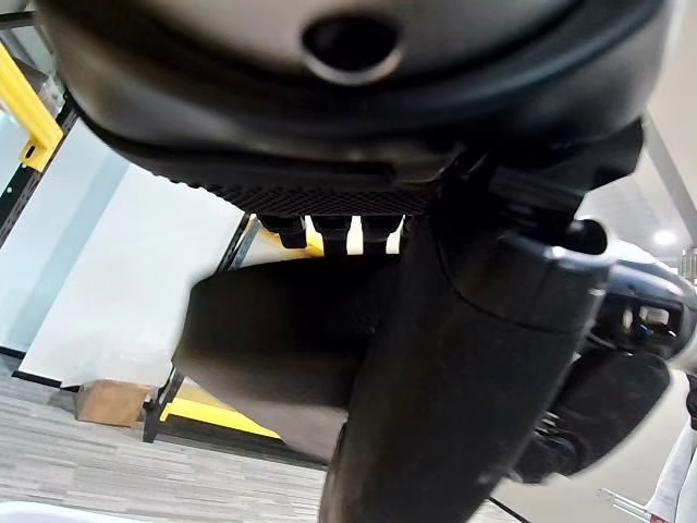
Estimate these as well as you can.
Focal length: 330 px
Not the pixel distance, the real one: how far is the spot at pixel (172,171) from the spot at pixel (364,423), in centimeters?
The estimated distance from the spot at pixel (364,423) to the spot at pixel (172,171) is 7.5 cm.
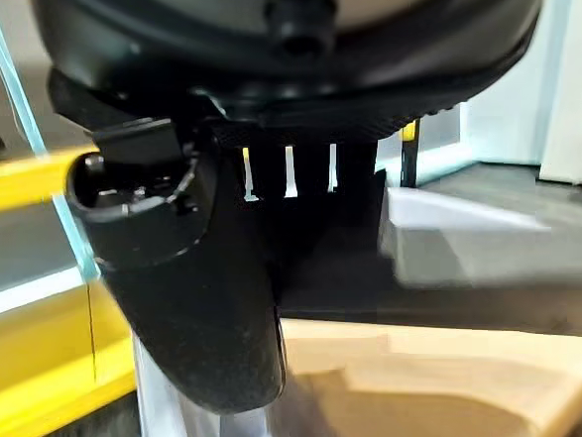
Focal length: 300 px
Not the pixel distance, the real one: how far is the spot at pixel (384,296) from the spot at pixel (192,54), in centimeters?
The estimated distance from the spot at pixel (192,54) to the spot at pixel (384,296) is 7.4 cm.
